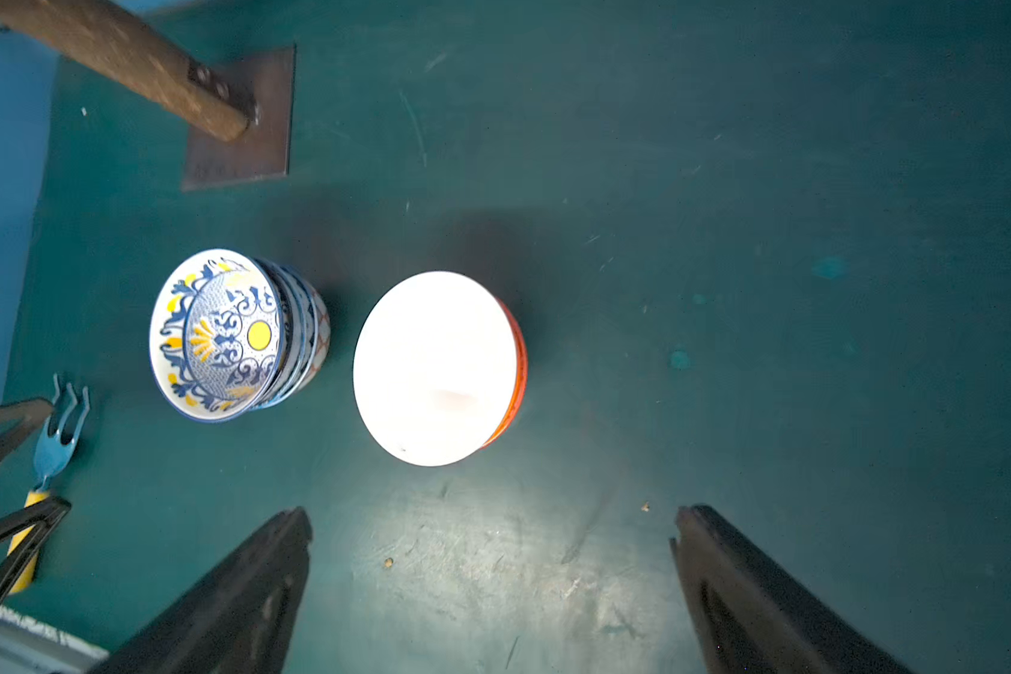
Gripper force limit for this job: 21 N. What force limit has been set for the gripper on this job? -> 21 N
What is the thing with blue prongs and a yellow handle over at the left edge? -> It is a fork with a blue head and a yellow handle.
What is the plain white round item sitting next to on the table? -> It is next to a stack of blue, white and yellow patterned bowls.
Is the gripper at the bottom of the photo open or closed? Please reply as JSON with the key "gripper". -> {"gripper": "open"}
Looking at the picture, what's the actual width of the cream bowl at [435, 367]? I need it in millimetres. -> About 115 mm.
